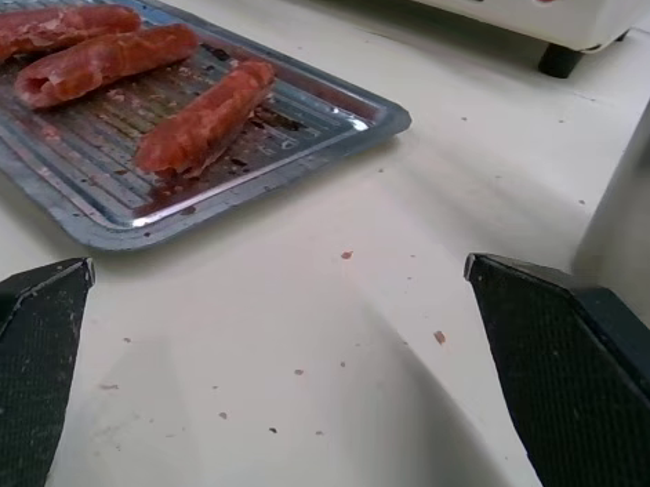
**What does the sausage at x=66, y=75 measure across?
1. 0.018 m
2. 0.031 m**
1

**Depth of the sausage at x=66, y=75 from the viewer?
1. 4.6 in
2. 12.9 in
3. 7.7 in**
3

